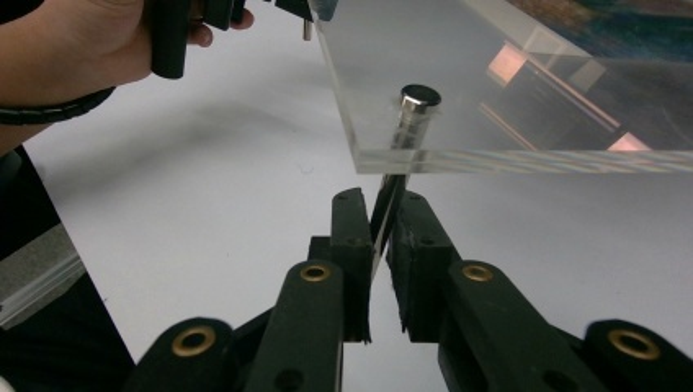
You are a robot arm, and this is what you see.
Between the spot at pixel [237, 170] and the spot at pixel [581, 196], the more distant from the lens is the spot at pixel [237, 170].
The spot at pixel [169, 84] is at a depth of 42.5 cm.
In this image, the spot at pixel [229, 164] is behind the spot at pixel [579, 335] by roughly 13.9 cm.
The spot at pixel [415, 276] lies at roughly 7.4 cm from the camera.
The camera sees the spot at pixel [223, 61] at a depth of 43.5 cm.
